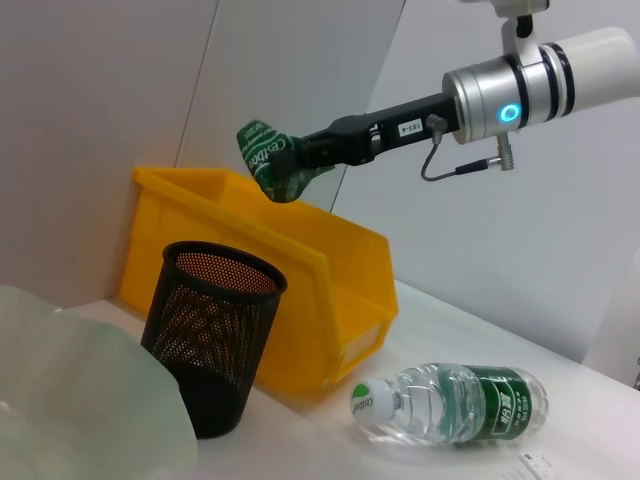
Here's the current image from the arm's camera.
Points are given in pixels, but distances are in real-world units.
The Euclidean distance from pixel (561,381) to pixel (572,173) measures 27.1 cm.
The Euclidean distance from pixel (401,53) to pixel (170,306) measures 60.9 cm.
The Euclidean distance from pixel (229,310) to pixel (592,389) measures 53.8 cm.
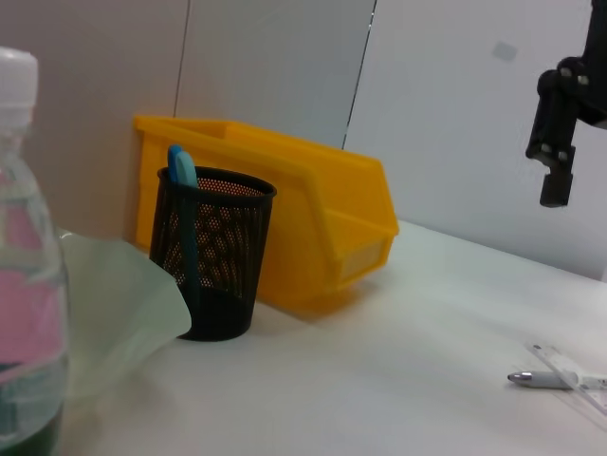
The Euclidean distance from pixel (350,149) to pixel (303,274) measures 49.1 cm.
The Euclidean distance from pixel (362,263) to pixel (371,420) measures 17.9 cm.
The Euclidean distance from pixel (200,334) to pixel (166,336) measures 11.4 cm.
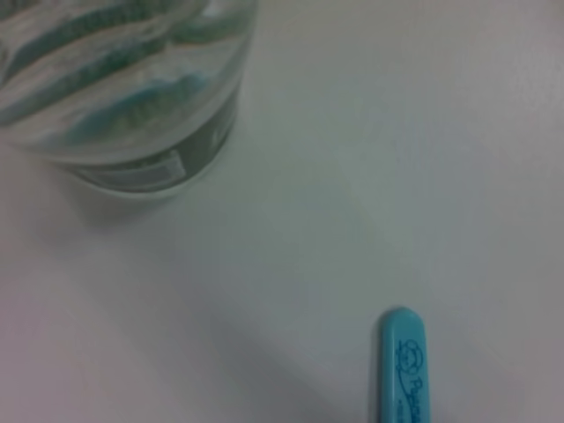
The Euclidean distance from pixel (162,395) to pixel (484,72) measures 15.8 cm.
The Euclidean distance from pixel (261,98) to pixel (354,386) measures 10.2 cm.
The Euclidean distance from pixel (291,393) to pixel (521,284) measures 8.8 cm.
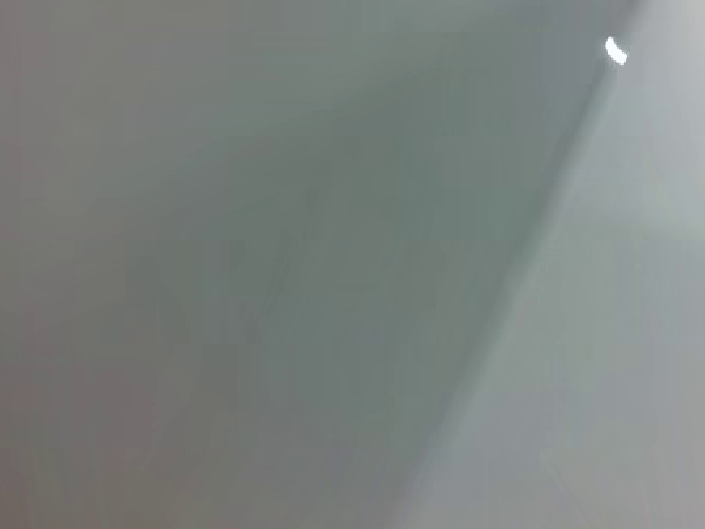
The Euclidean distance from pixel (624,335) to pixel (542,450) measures 13.7 cm.
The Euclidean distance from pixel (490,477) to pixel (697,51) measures 49.2 cm.
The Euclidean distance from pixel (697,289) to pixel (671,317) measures 3.7 cm.
